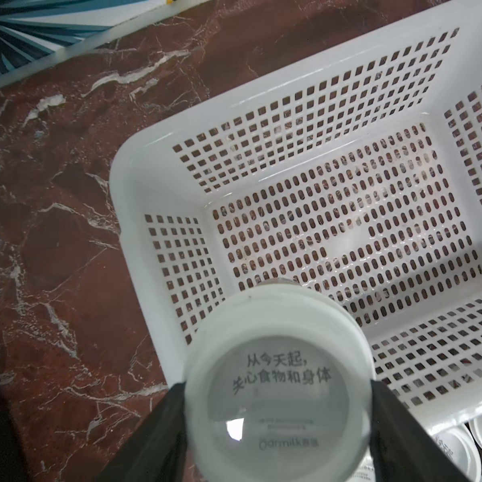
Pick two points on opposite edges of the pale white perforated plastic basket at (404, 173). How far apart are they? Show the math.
True size ~ 26.7 cm
Opposite edges: (303, 60), (456, 424)
Size in pixels = sqrt((456 - 303)**2 + (424 - 60)**2) = 395 px
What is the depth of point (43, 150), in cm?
30.7
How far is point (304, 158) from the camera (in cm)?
28.9
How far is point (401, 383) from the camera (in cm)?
22.1
